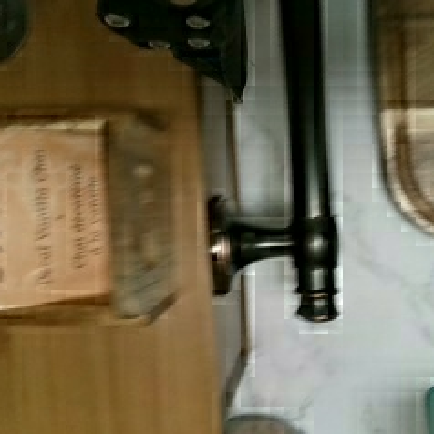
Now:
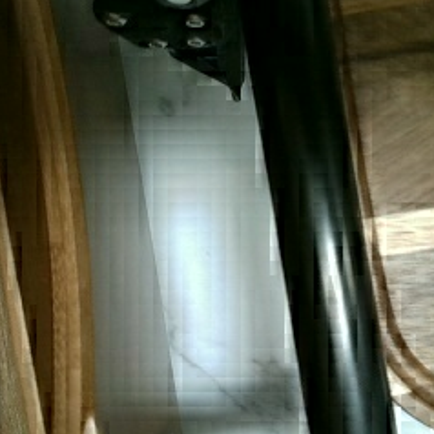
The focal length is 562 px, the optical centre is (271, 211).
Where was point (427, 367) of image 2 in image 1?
[428, 199]
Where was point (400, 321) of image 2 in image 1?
[416, 171]
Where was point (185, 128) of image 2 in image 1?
hidden
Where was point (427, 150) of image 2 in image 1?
out of view
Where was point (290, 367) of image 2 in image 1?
[350, 195]
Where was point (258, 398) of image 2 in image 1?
hidden
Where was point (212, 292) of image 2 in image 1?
hidden
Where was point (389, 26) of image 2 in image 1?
out of view
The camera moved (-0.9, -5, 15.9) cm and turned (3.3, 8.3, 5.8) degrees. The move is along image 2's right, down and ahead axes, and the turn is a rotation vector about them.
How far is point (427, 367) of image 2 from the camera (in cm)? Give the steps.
In image 1: (428, 199)
Lens distortion: small
Without the rotation = (428, 199) rotated by (-3.3, -8.3, -5.8) degrees = (343, 220)
Disparity in y = 220 - 367 = -147 px
Pixels from centre = 220 - 211 = 9 px
Depth = (focal length * move down - pixels from centre * move ahead) / disparity = (562 * (-5) - 9 * 15.9) / (-147) = (-2810 - 143.1) / (-147) = -2953.1 / (-147) = 20.1 cm
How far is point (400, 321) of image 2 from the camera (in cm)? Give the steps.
In image 1: (416, 171)
Lens distortion: small
Without the rotation = (416, 171) rotated by (-3.3, -8.3, -5.8) degrees = (329, 194)
Disparity in y = 194 - 321 = -127 px
Pixels from centre = 194 - 211 = -17 px
Depth = (focal length * move down - pixels from centre * move ahead) / disparity = (562 * (-5) - (-17) * 15.9) / (-127) = (-2810 - (-270.3)) / (-127) = -2539.7 / (-127) = 20.0 cm
